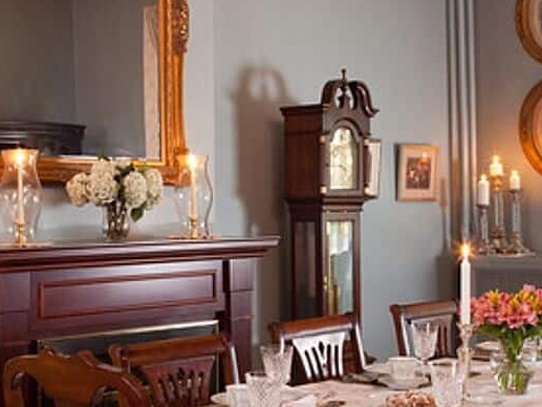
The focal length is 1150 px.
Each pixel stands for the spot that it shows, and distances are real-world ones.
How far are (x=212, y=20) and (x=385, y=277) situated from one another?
1.99 metres

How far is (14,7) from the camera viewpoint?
14.9 feet

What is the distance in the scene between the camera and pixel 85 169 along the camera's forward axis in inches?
187

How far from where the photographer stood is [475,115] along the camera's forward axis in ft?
23.9

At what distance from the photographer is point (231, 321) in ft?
16.1

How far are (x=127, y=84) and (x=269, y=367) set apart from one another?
2.47m

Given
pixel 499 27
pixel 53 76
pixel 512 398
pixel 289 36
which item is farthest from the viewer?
pixel 499 27

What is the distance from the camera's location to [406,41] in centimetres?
693

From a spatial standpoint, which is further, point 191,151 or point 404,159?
point 404,159

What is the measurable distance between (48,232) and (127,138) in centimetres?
57

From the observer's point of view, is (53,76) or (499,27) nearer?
(53,76)

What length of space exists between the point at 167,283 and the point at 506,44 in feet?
11.3

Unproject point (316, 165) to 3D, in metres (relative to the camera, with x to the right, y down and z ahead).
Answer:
(0.22, -0.19, 5.80)

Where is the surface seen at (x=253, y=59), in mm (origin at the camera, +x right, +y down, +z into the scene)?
(-93, -739, 5912)

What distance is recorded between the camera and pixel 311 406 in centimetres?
291

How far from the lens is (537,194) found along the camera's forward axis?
23.2 ft

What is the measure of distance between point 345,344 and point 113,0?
1.81 m

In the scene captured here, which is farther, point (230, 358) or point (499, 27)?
point (499, 27)

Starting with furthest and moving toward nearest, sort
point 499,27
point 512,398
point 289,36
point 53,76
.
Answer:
point 499,27
point 289,36
point 53,76
point 512,398

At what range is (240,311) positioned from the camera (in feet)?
16.3

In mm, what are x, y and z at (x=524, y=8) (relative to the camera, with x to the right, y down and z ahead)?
(1539, -1183, 7102)

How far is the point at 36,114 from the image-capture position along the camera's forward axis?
4.60 meters

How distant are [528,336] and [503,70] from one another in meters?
4.30
